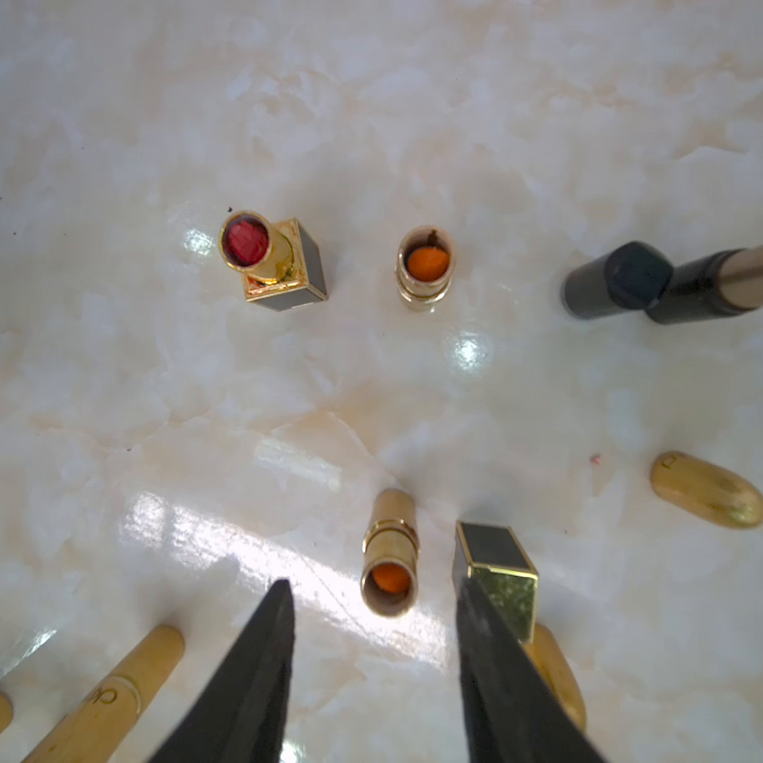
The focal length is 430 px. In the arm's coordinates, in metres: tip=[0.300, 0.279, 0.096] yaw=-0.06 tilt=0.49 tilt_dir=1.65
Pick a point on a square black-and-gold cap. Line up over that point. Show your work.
Square black-and-gold cap: pixel (494, 568)
Spot straight below the gripper: (384, 552)
Gap right in the image ~ 0.036 m
Gap up in the image ~ -0.010 m
Image right, in the arm's axes = (cos(yaw), sin(yaw)) = (cos(-0.06), sin(-0.06)) = (0.998, -0.060)
Image up, in the arm's axes = (-sin(yaw), cos(yaw)) = (0.060, 0.998)
Move = gap right * image right + gap up * image up = 0.036 * (0.998, -0.060) + (-0.010) * (0.060, 0.998) = (0.035, -0.012) m
Target = tip + move = (0.300, 0.279) + (0.035, -0.012) = (0.335, 0.267) m
Length of the move = sqrt(0.035**2 + (-0.012)**2) = 0.037 m
Lined up to begin with (within 0.02 m)? 0.037 >= 0.02, so no
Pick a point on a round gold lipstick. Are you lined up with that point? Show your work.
Round gold lipstick: pixel (388, 563)
Spot straight below the gripper: (384, 552)
Gap right in the image ~ 0.001 m
Gap up in the image ~ -0.002 m
Image right, in the arm's axes = (cos(yaw), sin(yaw)) = (cos(-0.06), sin(-0.06)) = (0.998, -0.060)
Image up, in the arm's axes = (-sin(yaw), cos(yaw)) = (0.060, 0.998)
Move = gap right * image right + gap up * image up = 0.001 * (0.998, -0.060) + (-0.002) * (0.060, 0.998) = (0.001, -0.002) m
Target = tip + move = (0.300, 0.279) + (0.001, -0.002) = (0.301, 0.277) m
Length of the move = sqrt(0.001**2 + (-0.002)**2) = 0.002 m
Lined up (within 0.02 m)? 0.002 < 0.02, so yes
